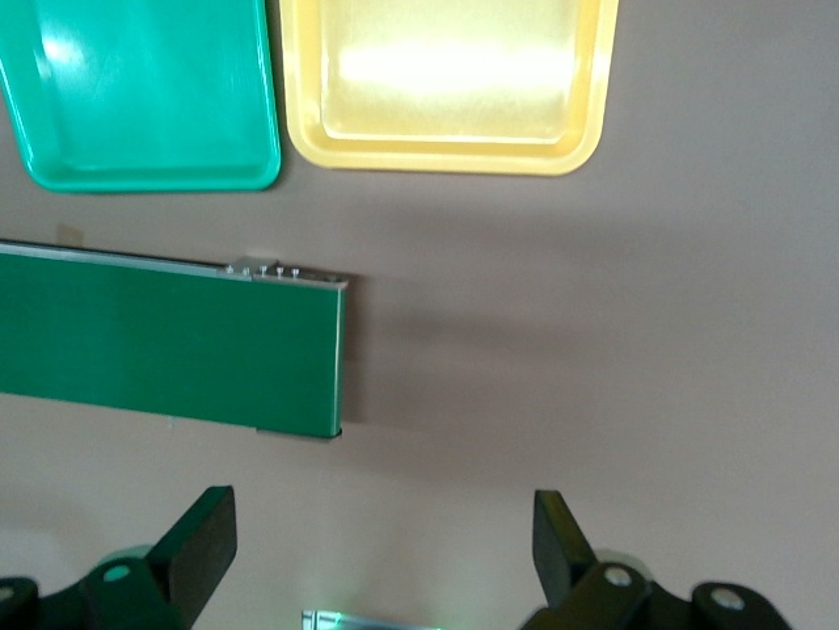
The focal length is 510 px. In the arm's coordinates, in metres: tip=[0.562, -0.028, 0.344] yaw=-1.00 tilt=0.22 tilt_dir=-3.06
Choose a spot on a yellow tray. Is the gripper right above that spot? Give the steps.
Yellow tray: at (476, 85)
Where the gripper would land: (446, 268)
Offset right in the picture ≈ 0.026 m
Offset up in the picture ≈ 0.162 m
Picture right, in the arm's axes = (cos(yaw), sin(yaw)) = (cos(-1.00), sin(-1.00)) = (0.540, -0.841)
Picture up, in the arm's axes = (-sin(yaw), cos(yaw)) = (0.841, 0.540)
Move = offset right × picture right + offset up × picture up = 0.026 × (0.540, -0.841) + 0.162 × (0.841, 0.540) = (0.150, 0.066) m
New position = tip + move = (0.562, -0.028) + (0.150, 0.066) = (0.712, 0.038) m
Length of the move = √(0.150² + 0.066²) = 0.164 m
Lined up (within 0.02 m)? 0.164 ≥ 0.02, so no
